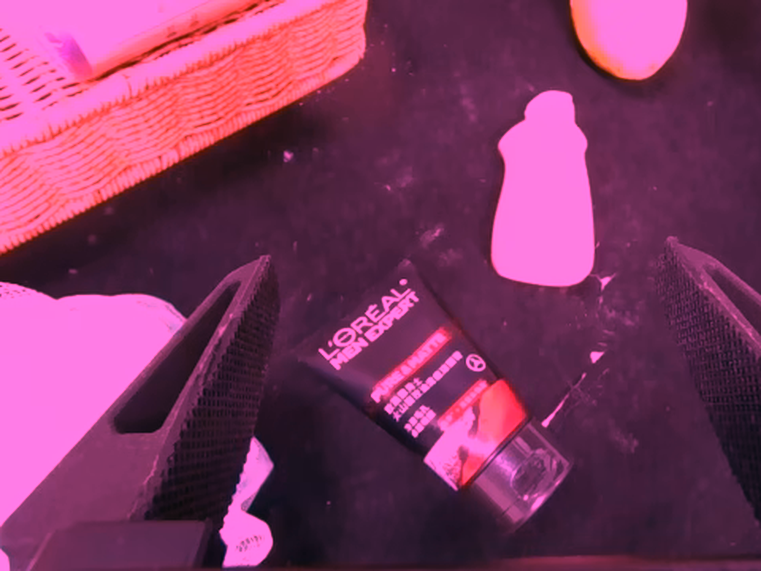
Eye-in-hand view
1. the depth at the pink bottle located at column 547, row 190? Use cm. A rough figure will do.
Roughly 27 cm.
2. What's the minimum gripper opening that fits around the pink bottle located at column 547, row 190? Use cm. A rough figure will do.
Close to 5 cm.
